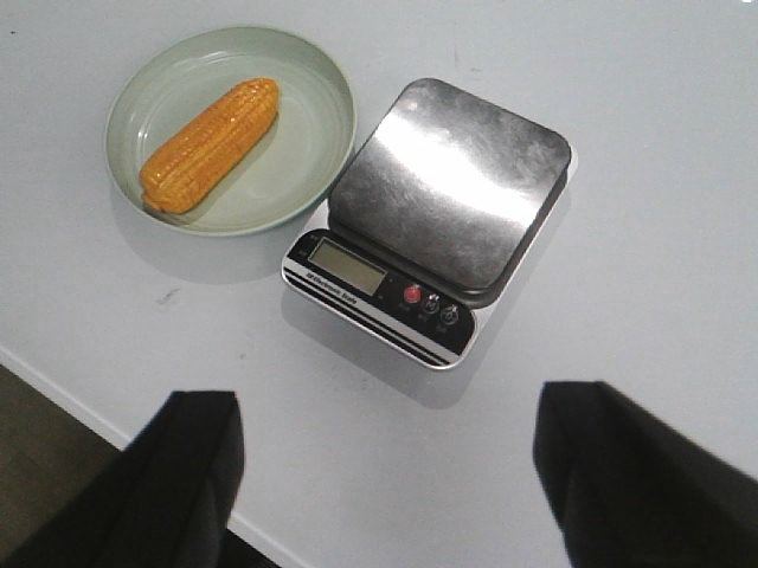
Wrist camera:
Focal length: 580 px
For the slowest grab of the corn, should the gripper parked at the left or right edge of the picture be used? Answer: right
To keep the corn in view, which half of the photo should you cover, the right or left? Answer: right
